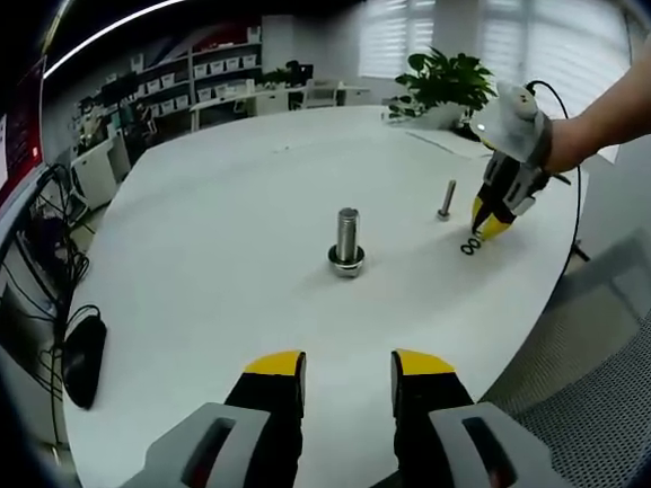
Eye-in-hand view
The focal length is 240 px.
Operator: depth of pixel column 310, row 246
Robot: about 27.8 centimetres
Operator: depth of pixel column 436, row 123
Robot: about 78.5 centimetres
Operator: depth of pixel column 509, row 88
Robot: about 13.0 centimetres
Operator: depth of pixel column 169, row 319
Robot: about 20.0 centimetres
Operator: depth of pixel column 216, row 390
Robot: about 15.1 centimetres
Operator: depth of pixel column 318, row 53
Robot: about 398.4 centimetres
